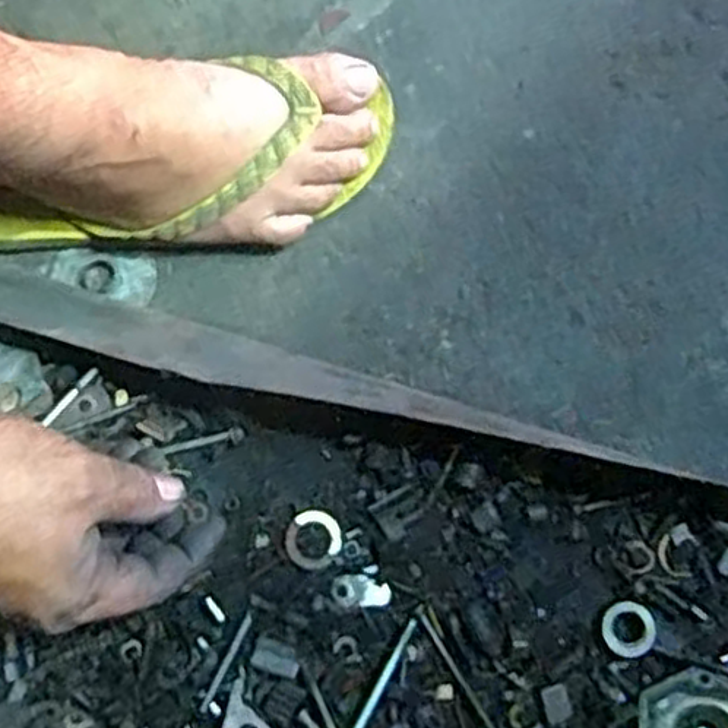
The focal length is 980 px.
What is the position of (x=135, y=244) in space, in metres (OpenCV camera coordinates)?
(-0.138, -0.072, 0.589)

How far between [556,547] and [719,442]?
11.9 centimetres

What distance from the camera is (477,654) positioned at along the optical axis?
20.94 inches

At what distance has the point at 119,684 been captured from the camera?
0.526m

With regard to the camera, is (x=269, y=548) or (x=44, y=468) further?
(x=269, y=548)

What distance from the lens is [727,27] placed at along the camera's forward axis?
2.023 feet

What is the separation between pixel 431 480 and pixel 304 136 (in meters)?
0.204

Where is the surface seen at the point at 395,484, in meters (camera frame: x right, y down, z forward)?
(0.018, 0.065, 0.549)

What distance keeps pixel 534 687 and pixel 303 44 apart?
40.1cm

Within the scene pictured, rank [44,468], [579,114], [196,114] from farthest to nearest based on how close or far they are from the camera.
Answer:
[579,114], [196,114], [44,468]

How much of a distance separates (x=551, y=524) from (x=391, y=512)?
0.087 m

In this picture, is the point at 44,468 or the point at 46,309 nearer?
the point at 44,468

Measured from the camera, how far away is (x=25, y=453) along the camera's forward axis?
1.370ft

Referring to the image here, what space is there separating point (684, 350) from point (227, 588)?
29.5 centimetres

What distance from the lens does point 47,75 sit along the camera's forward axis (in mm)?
460

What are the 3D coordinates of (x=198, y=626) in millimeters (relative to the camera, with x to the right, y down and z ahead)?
(-86, 135, 534)

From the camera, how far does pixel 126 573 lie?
44.8cm

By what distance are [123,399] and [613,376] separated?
0.926 ft

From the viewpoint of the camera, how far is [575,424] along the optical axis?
22.51 inches

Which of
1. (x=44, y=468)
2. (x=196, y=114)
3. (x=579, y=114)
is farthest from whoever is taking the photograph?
(x=579, y=114)

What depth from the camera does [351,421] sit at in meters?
0.555

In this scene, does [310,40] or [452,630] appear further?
[310,40]

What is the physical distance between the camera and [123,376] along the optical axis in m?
0.552
